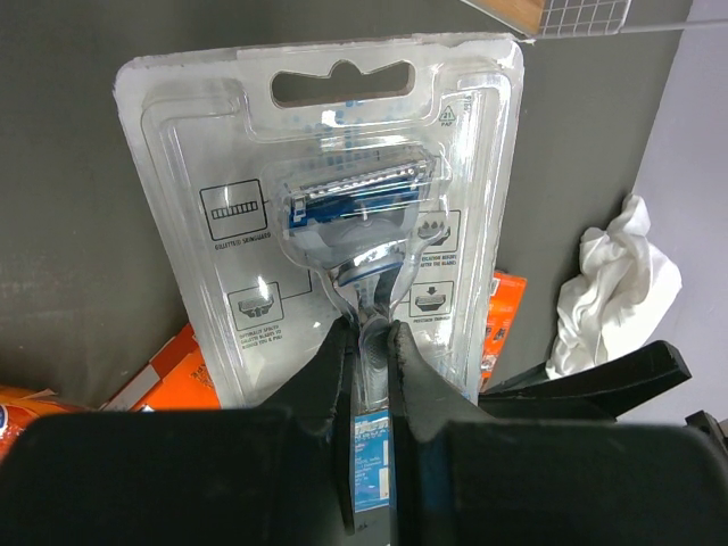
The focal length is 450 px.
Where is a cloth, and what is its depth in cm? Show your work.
Position in the image: (612, 306)
Endpoints: (573, 278), (662, 315)
Apparent size = sqrt((662 - 573)^2 + (315 - 278)^2) = 96 px
Real size ≈ 12.3 cm
Depth = focal length * real size / apparent size = 450 * 12.3 / 96 = 57.7 cm
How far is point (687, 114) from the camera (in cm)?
63.1
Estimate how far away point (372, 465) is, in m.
0.17
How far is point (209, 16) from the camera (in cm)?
21.6
